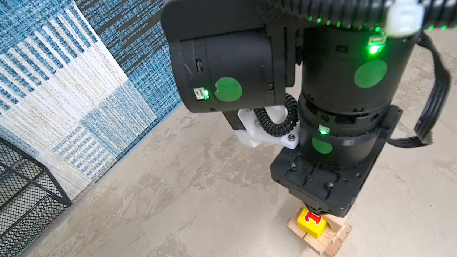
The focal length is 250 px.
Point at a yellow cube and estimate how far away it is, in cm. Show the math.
Location: (310, 222)
Edges: (299, 215), (323, 231)
Apparent size = sqrt((323 - 299)^2 + (231 - 215)^2) = 29 px
Real size: about 3.2 cm
Distance = focal length * real size / apparent size = 250 * 3.2 / 29 = 27.6 cm
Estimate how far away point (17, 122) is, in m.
0.426
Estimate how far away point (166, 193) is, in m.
0.467
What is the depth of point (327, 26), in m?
0.113
